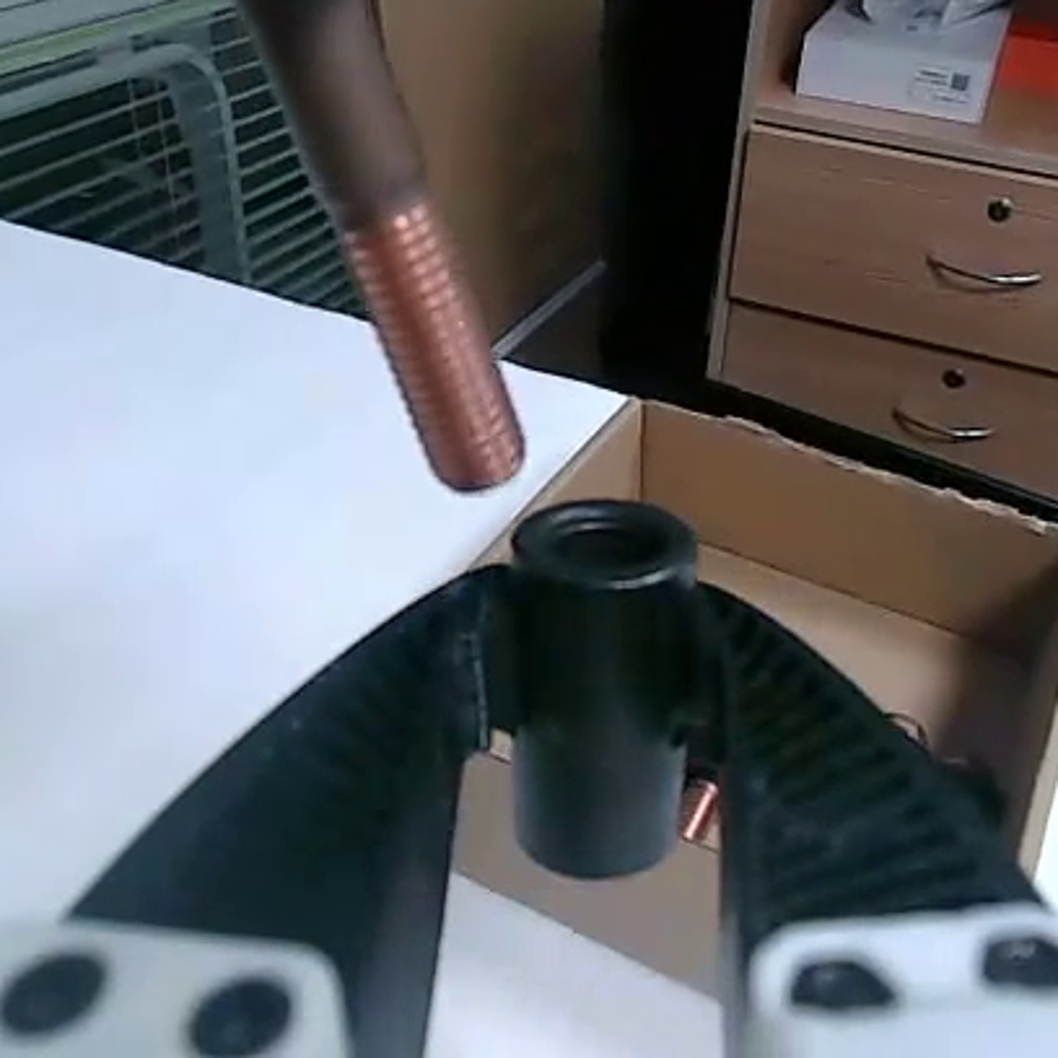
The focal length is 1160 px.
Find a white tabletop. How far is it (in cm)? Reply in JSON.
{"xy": [19, 411], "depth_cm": 45.4}
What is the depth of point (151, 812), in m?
0.305
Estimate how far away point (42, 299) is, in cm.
52.7
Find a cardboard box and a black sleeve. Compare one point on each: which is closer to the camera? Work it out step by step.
Cardboard box: at (849, 514), depth ≈ 38.0 cm
Black sleeve: at (600, 774), depth ≈ 13.0 cm
Comparison: 13.0 < 38.0
Answer: black sleeve
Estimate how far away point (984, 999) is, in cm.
7.4
